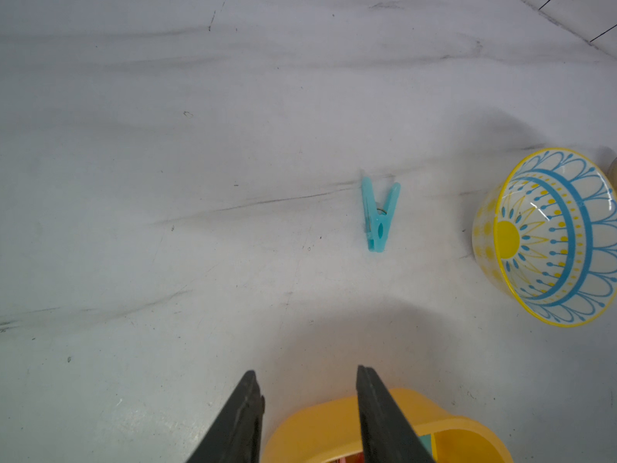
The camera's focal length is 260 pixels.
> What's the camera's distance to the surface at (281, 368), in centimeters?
19.3 cm
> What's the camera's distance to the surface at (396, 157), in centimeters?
22.6 cm
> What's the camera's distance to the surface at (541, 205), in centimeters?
23.6 cm
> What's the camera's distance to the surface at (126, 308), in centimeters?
17.2 cm
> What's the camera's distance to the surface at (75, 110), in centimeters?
17.3 cm
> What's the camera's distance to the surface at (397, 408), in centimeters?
7.4 cm
